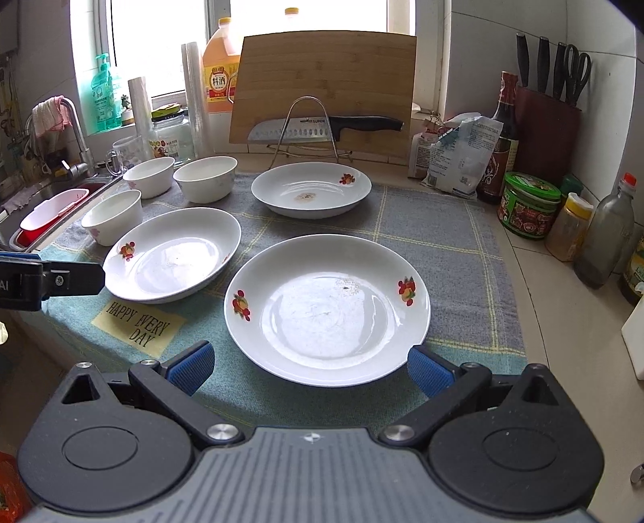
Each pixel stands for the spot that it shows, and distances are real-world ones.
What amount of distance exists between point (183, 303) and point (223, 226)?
11.9 centimetres

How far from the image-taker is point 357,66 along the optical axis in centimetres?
44.6

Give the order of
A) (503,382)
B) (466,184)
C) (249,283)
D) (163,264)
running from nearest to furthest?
(503,382) < (249,283) < (163,264) < (466,184)

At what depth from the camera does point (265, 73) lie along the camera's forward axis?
19.37 inches

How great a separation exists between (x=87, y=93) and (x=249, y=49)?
0.668m

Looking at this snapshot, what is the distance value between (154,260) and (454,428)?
1.238ft

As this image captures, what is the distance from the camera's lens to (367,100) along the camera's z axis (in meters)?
0.463

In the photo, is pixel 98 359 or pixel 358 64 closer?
pixel 98 359

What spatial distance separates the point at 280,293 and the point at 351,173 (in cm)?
27.6

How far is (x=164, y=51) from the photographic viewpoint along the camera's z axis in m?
0.659

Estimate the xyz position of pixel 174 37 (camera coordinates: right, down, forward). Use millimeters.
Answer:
(-422, -733, 626)

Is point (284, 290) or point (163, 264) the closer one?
point (284, 290)

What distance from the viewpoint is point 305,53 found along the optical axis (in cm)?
45.9

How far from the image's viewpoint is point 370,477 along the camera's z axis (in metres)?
0.044

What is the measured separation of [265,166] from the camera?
0.587 meters

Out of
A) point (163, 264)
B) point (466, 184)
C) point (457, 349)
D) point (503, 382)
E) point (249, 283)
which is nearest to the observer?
point (503, 382)

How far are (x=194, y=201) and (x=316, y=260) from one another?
26.3 cm

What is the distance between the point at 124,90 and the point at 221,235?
829 millimetres

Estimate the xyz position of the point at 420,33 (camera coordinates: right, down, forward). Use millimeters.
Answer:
(238, -528, 460)

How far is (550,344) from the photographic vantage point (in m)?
0.235

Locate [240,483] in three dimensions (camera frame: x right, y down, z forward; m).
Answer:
(-0.012, 0.036, 0.042)

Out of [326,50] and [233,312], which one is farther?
[326,50]

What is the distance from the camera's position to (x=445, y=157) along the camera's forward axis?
0.453m
